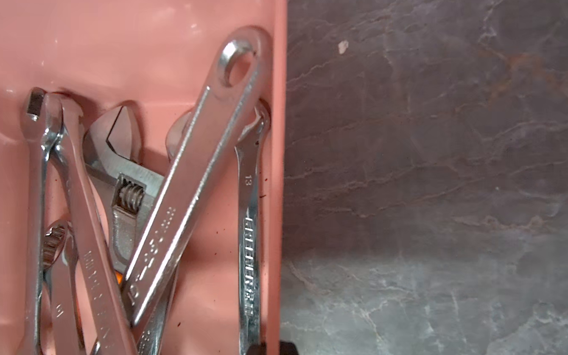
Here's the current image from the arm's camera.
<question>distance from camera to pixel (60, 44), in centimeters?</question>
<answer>Depth: 12.3 centimeters.</answer>
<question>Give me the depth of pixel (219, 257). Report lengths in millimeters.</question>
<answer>Approximately 154 millimeters.</answer>
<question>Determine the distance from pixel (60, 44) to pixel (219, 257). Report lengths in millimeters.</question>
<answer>Around 118 millimeters.</answer>
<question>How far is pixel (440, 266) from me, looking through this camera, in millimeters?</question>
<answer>159 millimeters or so.</answer>
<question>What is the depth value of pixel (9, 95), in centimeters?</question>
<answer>14.9 centimeters.</answer>
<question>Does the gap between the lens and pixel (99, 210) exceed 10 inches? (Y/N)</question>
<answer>N</answer>
